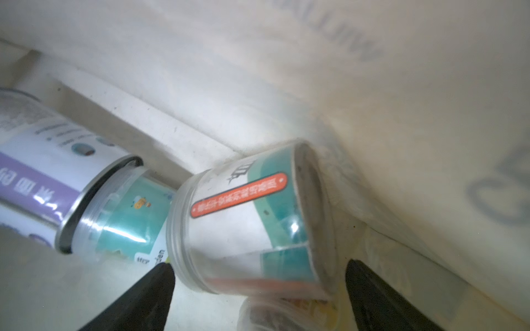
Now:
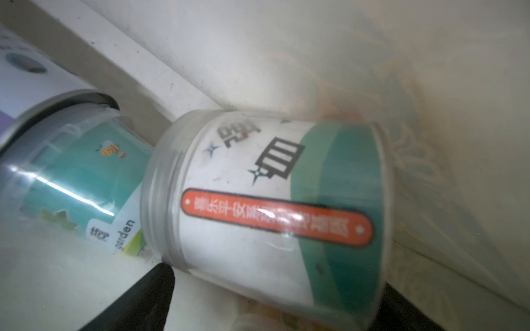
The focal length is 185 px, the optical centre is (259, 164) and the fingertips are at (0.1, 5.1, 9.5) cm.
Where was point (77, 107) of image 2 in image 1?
[119, 172]
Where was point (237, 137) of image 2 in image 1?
[222, 170]
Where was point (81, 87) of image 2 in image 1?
[119, 156]
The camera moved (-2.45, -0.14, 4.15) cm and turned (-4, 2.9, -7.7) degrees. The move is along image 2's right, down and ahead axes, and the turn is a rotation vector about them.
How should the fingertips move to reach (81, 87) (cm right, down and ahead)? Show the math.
Same point in image 1: (119, 156)
Lens distortion: small, but non-square pixels can throw off triangulation
Estimated depth: about 8.4 cm
Right of the camera: about -8.1 cm
Down from the camera: about -3.3 cm
From the fingertips = (right, down, depth) - fingertips = (-8.1, -3.3, 8.4) - (0.1, 5.1, 9.5) = (-8.2, -8.4, -1.1) cm
Between the fingers? no
